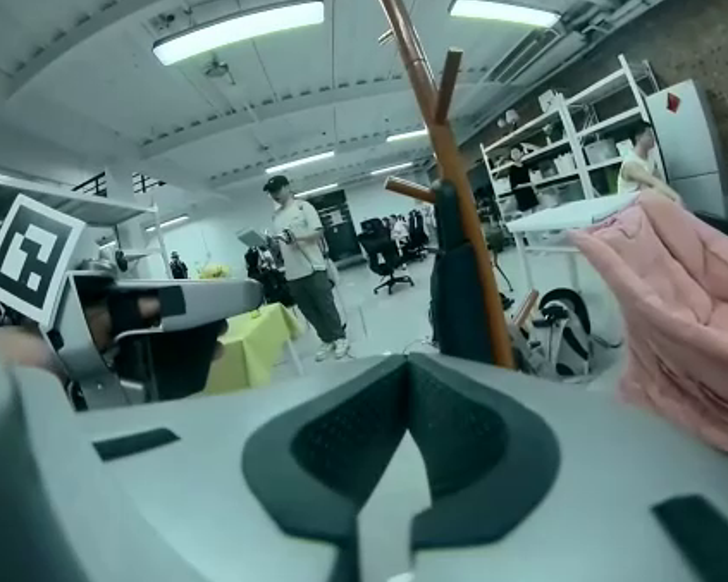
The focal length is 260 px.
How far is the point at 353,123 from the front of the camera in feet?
11.596

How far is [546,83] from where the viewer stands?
90.91 inches

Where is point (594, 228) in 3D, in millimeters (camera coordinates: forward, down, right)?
(607, -162, 721)

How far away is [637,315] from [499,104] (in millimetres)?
4611

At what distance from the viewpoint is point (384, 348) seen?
224.6 centimetres

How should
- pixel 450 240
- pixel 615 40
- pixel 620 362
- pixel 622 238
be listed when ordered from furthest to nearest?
pixel 615 40
pixel 620 362
pixel 622 238
pixel 450 240

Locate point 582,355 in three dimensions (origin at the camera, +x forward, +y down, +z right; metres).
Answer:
(1.007, 0.371, 1.018)

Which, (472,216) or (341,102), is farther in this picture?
(341,102)

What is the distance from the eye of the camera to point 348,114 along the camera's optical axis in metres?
3.212

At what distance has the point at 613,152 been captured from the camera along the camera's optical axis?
169.2 centimetres

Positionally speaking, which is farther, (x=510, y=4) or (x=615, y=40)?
(x=615, y=40)

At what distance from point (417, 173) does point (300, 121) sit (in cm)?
236.6

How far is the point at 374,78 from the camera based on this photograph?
2438 mm

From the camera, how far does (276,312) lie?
4.885 ft

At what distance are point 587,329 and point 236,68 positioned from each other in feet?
10.859

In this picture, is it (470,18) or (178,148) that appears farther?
(178,148)

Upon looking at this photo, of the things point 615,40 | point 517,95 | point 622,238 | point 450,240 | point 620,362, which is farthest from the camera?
point 517,95

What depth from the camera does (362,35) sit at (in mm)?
1662

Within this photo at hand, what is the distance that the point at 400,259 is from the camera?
12.418 feet

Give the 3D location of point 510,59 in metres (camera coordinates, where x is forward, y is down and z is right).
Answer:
(1.972, -2.711, 1.695)

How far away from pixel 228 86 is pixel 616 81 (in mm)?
4039

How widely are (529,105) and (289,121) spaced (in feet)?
11.792

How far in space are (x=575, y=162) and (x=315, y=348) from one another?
142.49 inches
